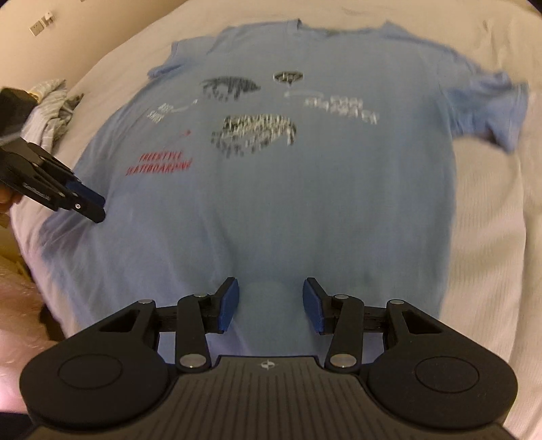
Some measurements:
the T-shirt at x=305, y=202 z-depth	166 millimeters
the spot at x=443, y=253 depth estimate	129 millimeters
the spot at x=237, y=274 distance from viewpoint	152 millimeters
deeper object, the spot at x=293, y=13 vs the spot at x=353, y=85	the spot at x=293, y=13
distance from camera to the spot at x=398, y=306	77 millimeters
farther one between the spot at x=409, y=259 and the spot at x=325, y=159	the spot at x=325, y=159
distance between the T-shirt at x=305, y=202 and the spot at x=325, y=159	43 millimeters
